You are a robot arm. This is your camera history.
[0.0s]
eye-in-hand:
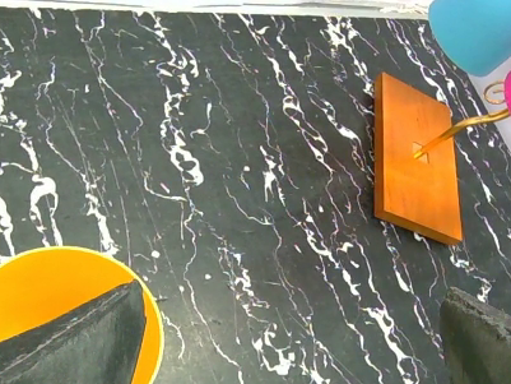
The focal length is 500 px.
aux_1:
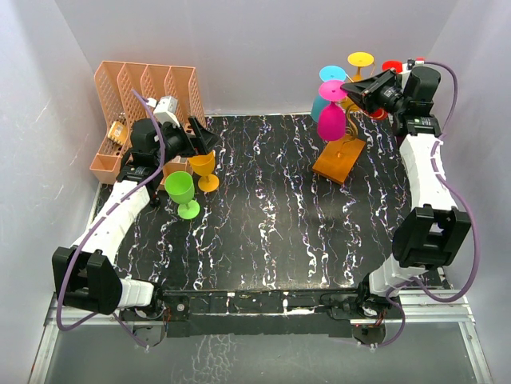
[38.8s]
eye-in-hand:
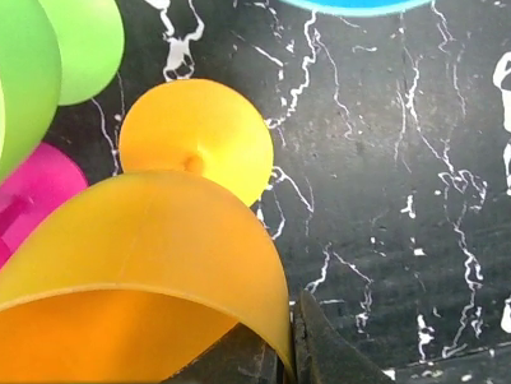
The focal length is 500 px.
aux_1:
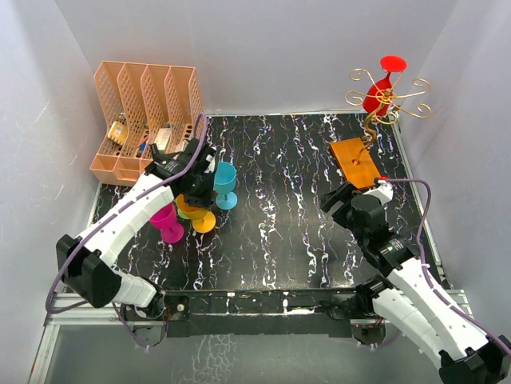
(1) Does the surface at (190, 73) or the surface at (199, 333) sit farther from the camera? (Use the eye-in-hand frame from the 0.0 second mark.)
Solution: the surface at (190, 73)
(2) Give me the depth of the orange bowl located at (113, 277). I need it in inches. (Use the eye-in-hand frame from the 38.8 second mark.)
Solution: 3.5 inches
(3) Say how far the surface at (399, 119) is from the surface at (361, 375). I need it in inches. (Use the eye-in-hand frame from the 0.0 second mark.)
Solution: 12.9 inches
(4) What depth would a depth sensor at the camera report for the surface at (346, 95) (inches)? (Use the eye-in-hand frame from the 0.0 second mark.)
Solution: 25.0 inches
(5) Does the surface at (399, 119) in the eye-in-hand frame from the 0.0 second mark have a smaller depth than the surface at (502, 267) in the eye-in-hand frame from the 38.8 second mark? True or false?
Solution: false
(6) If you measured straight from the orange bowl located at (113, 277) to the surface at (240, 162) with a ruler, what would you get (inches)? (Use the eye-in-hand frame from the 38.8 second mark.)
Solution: 6.6 inches
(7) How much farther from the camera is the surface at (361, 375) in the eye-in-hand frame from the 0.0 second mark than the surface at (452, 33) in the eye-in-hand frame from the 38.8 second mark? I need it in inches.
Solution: 7.3 inches
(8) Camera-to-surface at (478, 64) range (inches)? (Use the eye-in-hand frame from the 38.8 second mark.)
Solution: 11.1 inches
